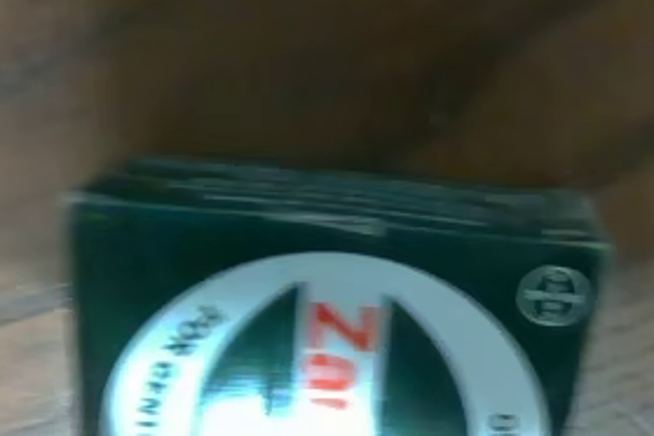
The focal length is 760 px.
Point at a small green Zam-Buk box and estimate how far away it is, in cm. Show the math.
Location: (331, 317)
Edge pixels: (80, 386), (564, 421)
Apparent size = sqrt((564 - 80)^2 + (421 - 386)^2) = 485 px
True size: about 6.0 cm
Distance = focal length * true size / apparent size = 760 * 6.0 / 485 = 9.4 cm
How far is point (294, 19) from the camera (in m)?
0.10
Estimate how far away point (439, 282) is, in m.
0.09
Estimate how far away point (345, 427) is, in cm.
9.5
